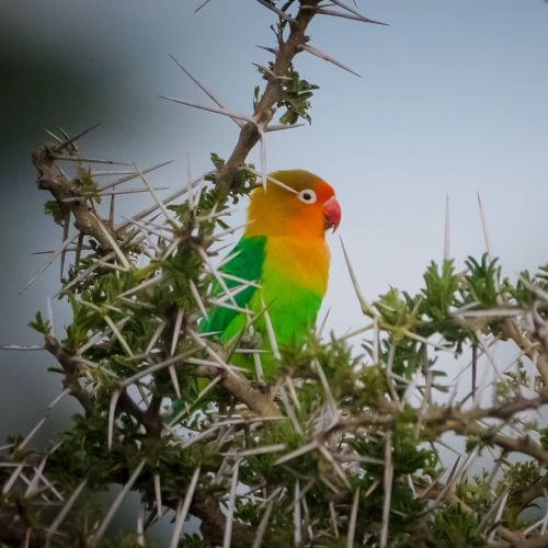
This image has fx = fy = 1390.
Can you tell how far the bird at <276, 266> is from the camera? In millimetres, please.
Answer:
698 millimetres, roughly.
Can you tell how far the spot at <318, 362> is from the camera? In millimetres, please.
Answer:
419 millimetres, roughly.
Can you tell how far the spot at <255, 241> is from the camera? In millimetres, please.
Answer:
712 millimetres, roughly.
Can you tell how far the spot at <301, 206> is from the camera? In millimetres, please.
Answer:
720 millimetres, roughly.
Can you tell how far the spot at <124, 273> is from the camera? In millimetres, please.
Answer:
446 millimetres, roughly.
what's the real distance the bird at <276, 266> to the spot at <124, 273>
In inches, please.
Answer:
Roughly 10.1 inches in a straight line.
